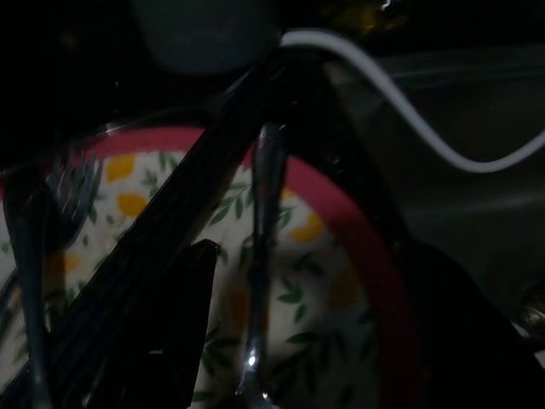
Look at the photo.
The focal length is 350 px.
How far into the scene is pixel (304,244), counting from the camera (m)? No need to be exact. 0.15
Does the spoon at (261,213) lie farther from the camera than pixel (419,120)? no
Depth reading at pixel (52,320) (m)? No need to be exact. 0.13
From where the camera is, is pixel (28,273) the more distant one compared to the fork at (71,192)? no
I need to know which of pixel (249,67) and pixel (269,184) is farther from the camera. pixel (249,67)
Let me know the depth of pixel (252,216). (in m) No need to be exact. 0.16
